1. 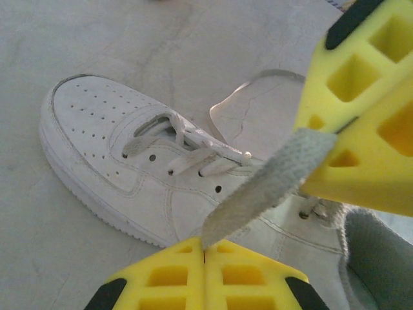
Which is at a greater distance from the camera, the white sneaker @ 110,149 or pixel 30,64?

pixel 30,64

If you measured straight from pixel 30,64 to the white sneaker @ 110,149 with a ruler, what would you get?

6.1 inches

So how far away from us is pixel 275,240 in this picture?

4.3 inches

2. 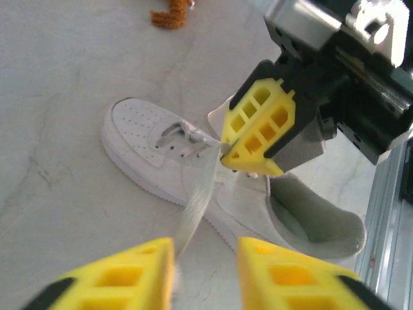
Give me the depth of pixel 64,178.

10.7 inches

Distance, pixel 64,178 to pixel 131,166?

2.9 inches

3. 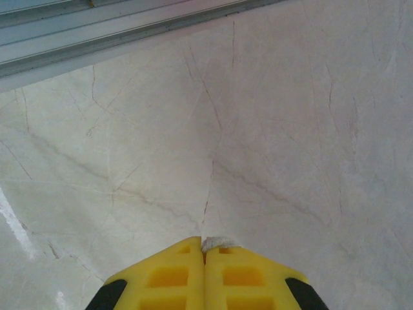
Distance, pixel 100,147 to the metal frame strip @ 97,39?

2.9 inches

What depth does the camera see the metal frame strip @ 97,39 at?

6.6 inches

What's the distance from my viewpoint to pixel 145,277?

2.6 inches

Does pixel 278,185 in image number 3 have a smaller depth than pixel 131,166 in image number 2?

yes

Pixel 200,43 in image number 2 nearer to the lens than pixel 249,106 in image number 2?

no

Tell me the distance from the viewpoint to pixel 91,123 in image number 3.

6.3 inches

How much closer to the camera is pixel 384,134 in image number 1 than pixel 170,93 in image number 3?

4.7 inches

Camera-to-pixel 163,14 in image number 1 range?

12.6 inches

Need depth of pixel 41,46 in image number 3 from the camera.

6.3 inches

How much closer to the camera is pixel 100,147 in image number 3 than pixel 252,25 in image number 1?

8.4 inches

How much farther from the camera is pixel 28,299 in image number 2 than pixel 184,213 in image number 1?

3.4 inches

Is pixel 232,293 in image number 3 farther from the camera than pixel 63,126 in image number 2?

no

